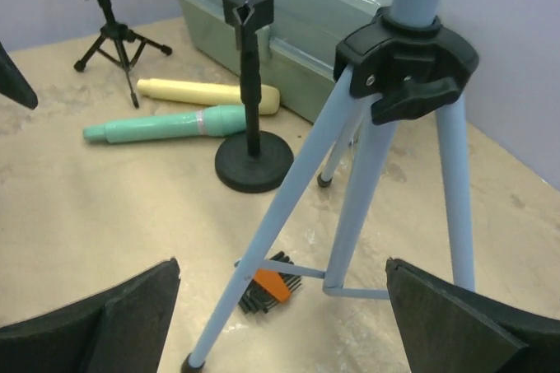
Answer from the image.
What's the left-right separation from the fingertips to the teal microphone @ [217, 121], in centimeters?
left by 9.4 cm
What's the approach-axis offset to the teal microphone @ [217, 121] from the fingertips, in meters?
0.352 m
